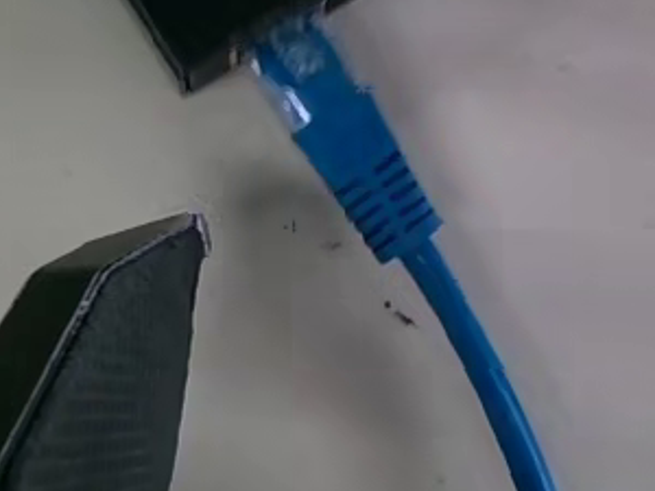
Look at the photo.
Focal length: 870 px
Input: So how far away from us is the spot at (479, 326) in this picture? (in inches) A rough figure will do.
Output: roughly 4 in
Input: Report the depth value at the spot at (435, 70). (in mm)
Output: roughly 117 mm
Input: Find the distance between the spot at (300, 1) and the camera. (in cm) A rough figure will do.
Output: roughly 10 cm
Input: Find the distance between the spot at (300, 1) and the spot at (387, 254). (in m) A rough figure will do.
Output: roughly 0.03 m
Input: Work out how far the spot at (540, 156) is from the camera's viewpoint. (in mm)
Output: roughly 118 mm
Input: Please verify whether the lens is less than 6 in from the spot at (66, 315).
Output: yes
